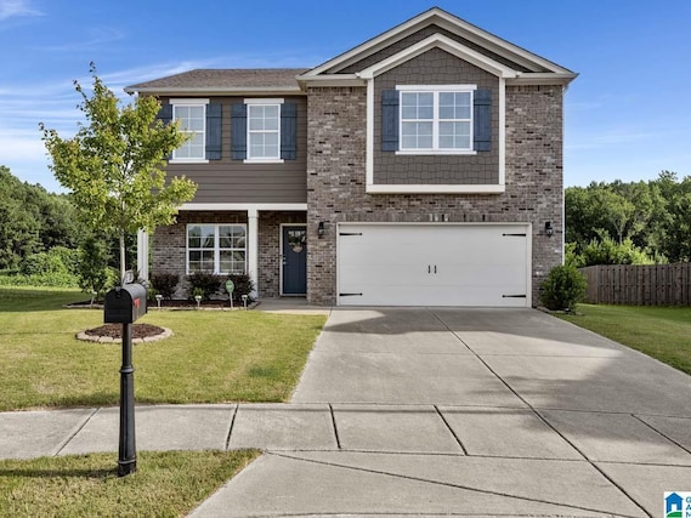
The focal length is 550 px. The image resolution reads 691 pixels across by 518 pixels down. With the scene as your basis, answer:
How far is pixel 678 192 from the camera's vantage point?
61125 mm

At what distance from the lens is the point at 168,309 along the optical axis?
13361 mm

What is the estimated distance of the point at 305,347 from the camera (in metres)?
8.69

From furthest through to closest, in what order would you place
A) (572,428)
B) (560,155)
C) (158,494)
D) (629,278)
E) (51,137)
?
(629,278)
(560,155)
(51,137)
(572,428)
(158,494)

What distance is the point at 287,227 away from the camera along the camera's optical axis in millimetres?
16588

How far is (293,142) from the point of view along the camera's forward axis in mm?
15401

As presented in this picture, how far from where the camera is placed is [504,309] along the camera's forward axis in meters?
14.0

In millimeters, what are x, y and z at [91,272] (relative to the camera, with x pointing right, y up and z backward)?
(-5948, -312, -12933)

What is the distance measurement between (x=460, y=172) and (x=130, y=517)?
1235 centimetres

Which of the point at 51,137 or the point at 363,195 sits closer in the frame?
the point at 51,137

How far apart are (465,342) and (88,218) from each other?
712cm

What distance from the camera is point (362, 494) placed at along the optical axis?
3653 millimetres

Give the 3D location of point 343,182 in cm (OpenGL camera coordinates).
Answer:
(-7, 203, -1464)

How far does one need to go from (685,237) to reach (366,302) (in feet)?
66.0

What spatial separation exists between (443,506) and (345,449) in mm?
1164

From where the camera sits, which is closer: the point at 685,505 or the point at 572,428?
the point at 685,505

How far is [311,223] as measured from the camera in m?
14.7

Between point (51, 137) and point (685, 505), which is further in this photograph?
point (51, 137)

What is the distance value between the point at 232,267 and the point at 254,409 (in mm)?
11136

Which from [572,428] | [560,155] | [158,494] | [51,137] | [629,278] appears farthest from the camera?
[629,278]

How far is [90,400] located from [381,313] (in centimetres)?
823

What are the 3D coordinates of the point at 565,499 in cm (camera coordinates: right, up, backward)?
(145, -159, -366)

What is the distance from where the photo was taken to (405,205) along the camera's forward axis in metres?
14.5
